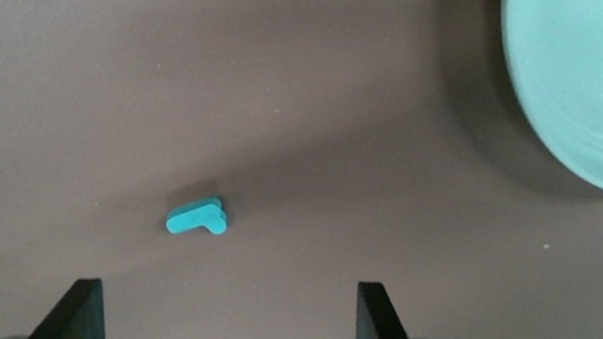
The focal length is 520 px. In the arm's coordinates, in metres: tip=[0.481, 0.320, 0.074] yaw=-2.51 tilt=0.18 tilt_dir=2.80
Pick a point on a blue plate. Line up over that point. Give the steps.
Blue plate: pixel (590, 45)
Where the gripper would land: (225, 194)
Offset right in the image ≈ 0.167 m
Offset up in the image ≈ 0.066 m
Image right, in the arm's axes = (cos(yaw), sin(yaw)) = (cos(-2.51), sin(-2.51)) = (-0.807, -0.590)
Image up, in the arm's axes = (-sin(yaw), cos(yaw)) = (0.590, -0.807)
Move = offset right × image right + offset up × image up = 0.167 × (-0.807, -0.590) + 0.066 × (0.590, -0.807) = (-0.096, -0.152) m
New position = tip + move = (0.481, 0.320) + (-0.096, -0.152) = (0.385, 0.168) m
Length of the move = √((-0.096)² + (-0.152)²) = 0.180 m
Already lined up (within 0.02 m)? 0.180 ≥ 0.02, so no
